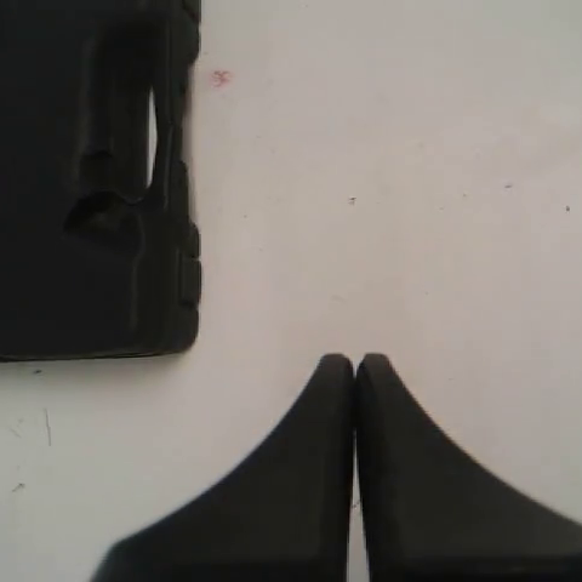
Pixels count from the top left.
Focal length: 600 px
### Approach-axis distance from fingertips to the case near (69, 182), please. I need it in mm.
Approx. 243 mm

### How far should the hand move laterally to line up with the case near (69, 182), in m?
0.16 m to the left

